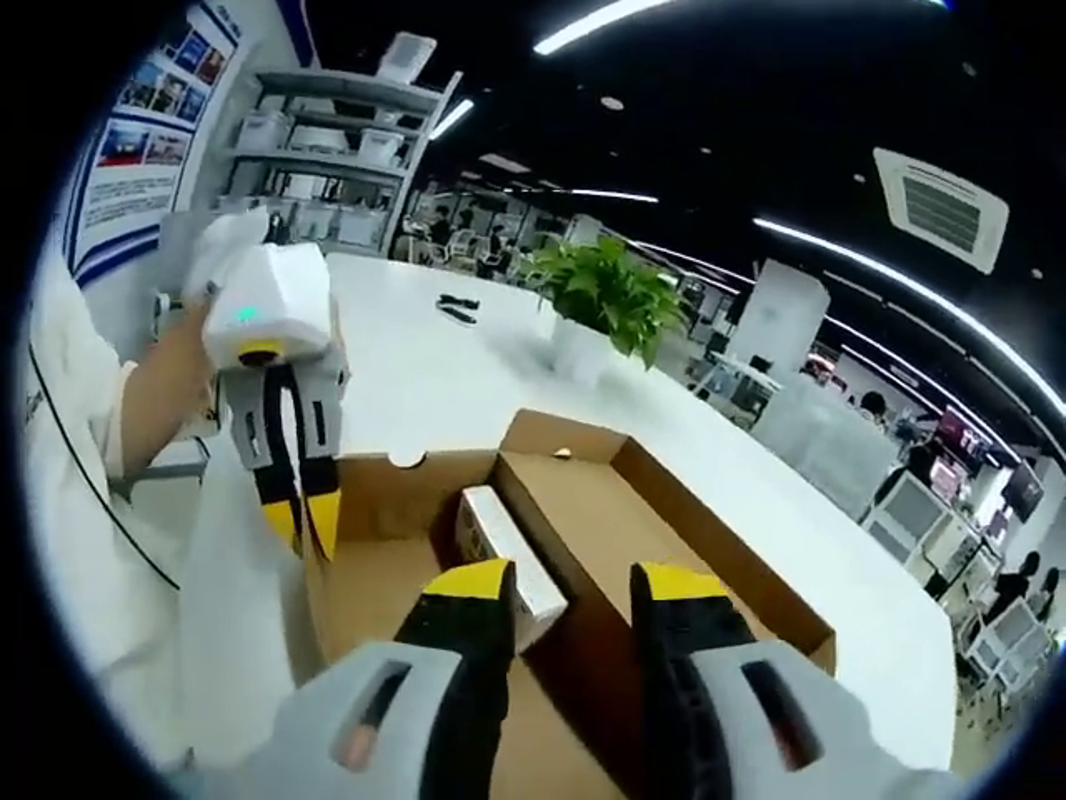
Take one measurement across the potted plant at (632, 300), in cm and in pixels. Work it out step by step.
True span ≈ 26.5 cm
Endpoints: (556, 318), (675, 291)
Span in pixels = sqrt((675 - 556)^2 + (318 - 291)^2) = 122 px
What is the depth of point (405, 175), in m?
1.658
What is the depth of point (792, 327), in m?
4.570
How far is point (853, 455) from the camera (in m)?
0.774
